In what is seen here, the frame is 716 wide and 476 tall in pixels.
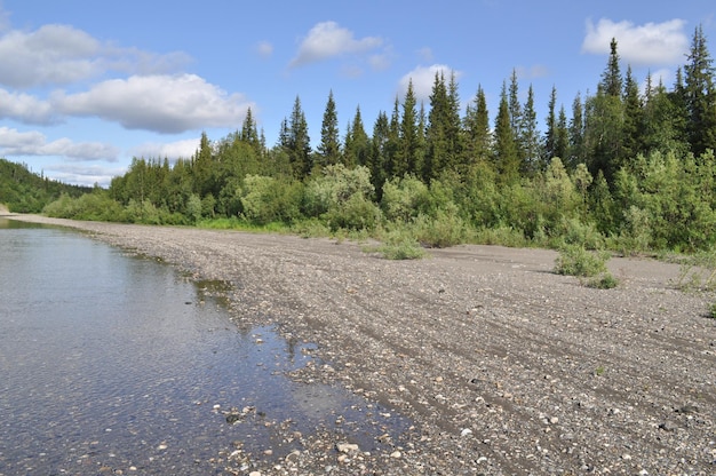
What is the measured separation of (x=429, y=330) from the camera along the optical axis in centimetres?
1245

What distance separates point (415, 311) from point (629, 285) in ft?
30.4

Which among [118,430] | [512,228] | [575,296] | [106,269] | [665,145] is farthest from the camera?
[665,145]

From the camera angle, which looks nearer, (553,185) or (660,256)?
(660,256)

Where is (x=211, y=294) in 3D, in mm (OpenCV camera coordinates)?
(-5292, 2039, 18812)

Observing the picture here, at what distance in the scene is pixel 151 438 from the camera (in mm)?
6996

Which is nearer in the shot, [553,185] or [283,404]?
[283,404]

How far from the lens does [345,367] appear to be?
9.84m

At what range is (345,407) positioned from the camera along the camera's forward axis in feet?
26.0

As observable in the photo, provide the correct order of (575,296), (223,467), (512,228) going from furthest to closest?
(512,228)
(575,296)
(223,467)

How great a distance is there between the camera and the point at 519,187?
4256cm

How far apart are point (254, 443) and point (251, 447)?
15 centimetres

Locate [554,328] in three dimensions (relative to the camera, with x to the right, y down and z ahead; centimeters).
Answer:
(458, 212, 1220)

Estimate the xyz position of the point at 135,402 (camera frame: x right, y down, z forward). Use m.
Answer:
(-3.56, 2.63, 8.36)

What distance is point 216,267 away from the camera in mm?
27531

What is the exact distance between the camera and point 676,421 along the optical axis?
6969 mm

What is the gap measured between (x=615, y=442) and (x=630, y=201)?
3179 centimetres

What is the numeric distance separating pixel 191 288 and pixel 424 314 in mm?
10294

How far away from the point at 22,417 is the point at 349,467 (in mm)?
5117

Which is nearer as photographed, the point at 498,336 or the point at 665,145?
the point at 498,336

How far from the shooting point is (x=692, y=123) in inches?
2095

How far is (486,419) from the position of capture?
285 inches

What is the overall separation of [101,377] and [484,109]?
236ft
